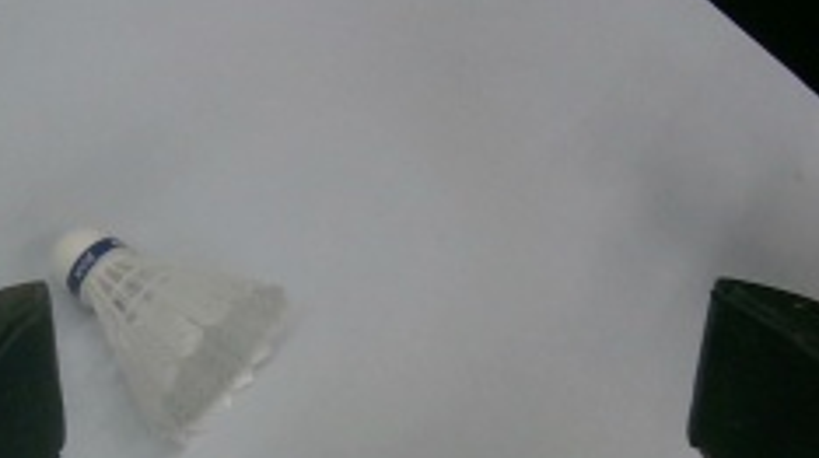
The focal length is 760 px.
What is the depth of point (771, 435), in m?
0.081
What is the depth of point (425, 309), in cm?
32.4
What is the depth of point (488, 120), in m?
0.388
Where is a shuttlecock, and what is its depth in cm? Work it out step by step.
Location: (173, 326)
Opposite edges: (133, 403), (176, 259)
Apparent size = sqrt((176 - 133)^2 + (403 - 259)^2) = 150 px
Physical size ≈ 4.9 cm
Depth = focal length * physical size / apparent size = 760 * 4.9 / 150 = 24.8 cm
